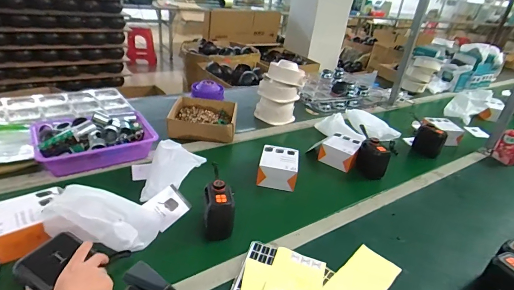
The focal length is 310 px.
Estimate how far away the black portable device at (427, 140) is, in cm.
107.1
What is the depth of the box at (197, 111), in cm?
103.8
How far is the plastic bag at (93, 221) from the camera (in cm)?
59.6
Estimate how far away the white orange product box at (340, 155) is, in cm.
96.8
